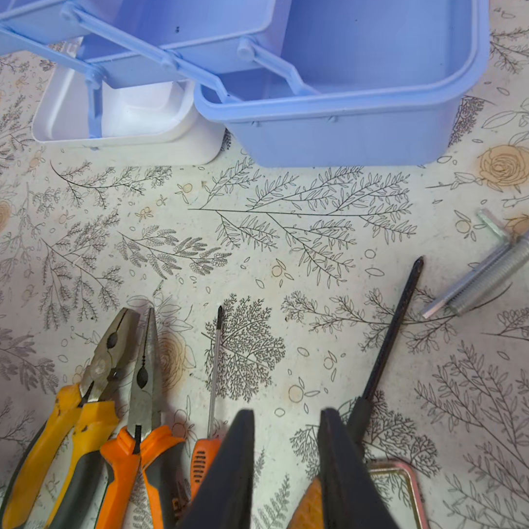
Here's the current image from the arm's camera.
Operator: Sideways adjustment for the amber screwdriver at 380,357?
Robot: About 54 millimeters right.
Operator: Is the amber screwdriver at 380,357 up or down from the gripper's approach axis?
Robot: Go down.
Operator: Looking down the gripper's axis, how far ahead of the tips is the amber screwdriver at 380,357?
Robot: Approximately 73 millimeters.
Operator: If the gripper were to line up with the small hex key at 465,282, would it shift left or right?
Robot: It's right for the small hex key at 465,282.
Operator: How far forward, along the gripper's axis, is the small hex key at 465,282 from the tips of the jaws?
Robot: Approximately 90 millimeters.
